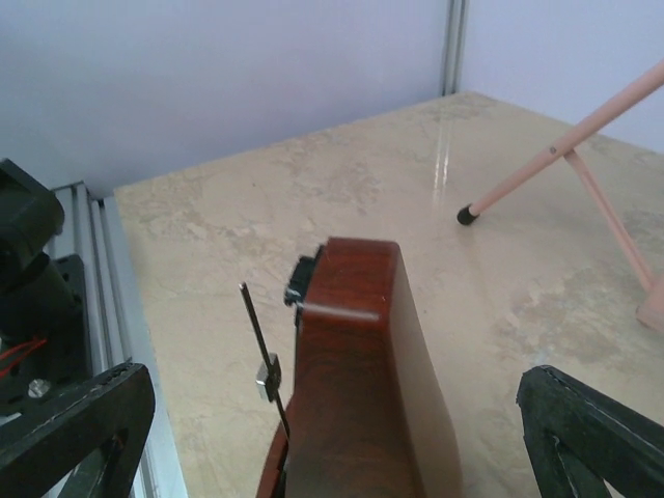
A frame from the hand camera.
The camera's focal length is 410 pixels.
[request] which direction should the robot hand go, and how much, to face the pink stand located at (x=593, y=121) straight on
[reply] Slide 185 millimeters right and 26 millimeters up.
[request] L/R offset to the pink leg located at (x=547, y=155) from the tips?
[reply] Looks like 173 millimeters right.
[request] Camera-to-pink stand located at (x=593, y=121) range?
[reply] It's 289 millimeters away.
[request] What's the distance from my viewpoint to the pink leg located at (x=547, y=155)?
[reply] 333 millimeters, roughly.
